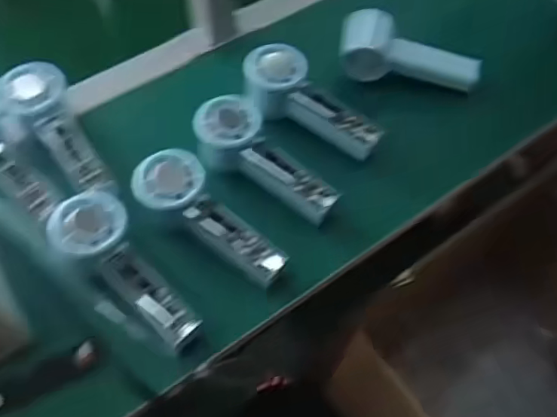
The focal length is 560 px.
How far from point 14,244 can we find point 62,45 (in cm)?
59.3

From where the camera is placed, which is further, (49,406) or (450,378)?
(450,378)

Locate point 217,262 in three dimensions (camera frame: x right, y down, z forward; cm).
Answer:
(-5.7, 5.1, 52.4)

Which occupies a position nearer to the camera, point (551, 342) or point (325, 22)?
point (325, 22)

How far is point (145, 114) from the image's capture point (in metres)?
0.63

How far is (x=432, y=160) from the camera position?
2.092 ft

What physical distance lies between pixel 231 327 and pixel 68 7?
27.38 inches

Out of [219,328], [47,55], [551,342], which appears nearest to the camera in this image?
[219,328]

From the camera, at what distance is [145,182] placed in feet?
1.58

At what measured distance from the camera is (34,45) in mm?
947

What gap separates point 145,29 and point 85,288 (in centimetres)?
66.9

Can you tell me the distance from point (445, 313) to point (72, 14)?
81.0 centimetres

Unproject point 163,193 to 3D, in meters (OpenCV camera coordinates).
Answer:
(-0.100, -0.013, 0.486)

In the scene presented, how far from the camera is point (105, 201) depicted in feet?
1.55

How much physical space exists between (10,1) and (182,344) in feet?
2.35

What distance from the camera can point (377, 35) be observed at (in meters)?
0.60

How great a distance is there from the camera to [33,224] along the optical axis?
1.619 ft

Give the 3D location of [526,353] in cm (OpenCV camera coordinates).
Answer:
(37.6, 22.0, 83.4)

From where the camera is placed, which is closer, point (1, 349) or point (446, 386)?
point (1, 349)

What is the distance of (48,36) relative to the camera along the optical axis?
953 mm

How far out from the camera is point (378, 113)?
683 millimetres

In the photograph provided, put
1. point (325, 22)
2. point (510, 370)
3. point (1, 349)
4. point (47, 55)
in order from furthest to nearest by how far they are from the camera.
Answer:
1. point (47, 55)
2. point (510, 370)
3. point (325, 22)
4. point (1, 349)
